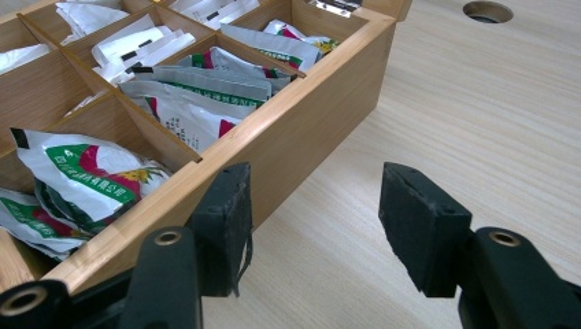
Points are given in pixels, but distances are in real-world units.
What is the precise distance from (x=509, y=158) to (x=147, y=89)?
0.24 metres

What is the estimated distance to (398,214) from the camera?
3.50 inches

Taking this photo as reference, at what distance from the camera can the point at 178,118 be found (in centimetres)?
16.2

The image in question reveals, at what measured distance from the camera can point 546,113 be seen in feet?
0.76

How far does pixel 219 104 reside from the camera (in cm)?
14.4

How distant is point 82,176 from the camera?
125 mm

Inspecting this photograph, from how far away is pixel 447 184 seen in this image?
0.20 metres

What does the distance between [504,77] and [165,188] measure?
0.29 metres

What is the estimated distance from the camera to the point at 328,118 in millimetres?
183

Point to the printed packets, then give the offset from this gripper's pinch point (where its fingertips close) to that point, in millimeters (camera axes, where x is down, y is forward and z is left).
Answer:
(88, 178), offset (0, 9, 92)

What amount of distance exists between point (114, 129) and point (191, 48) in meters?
0.06

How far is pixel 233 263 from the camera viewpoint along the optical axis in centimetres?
7.6

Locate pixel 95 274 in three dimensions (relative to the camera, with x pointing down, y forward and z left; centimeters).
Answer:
(3.8, 10.2, 6.7)

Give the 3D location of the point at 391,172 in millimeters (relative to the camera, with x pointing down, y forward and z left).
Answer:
(2, 93, -32)

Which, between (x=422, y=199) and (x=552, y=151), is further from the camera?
(x=552, y=151)

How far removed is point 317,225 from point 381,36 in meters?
0.12

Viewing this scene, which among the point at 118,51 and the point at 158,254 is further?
the point at 118,51

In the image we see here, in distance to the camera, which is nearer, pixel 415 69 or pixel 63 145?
pixel 63 145
